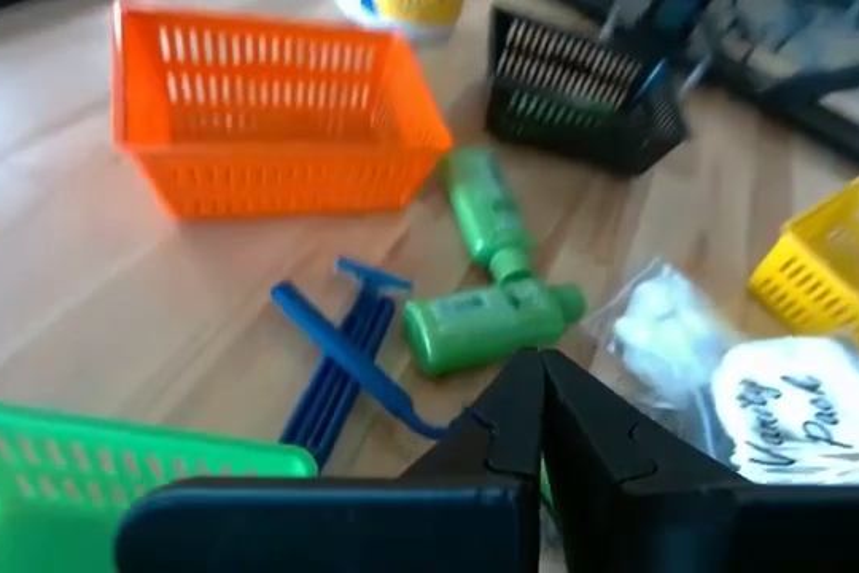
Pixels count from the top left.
If the photo were mistakenly rotated 180 degrees and then flipped left-to-right, which side of centre would the black basket at 567,104 be on, left or right?
A. right
B. left
A
A card covers exactly one half of the image, right or left. Which half must it be if the black basket at 567,104 is hidden?
A. left
B. right
B
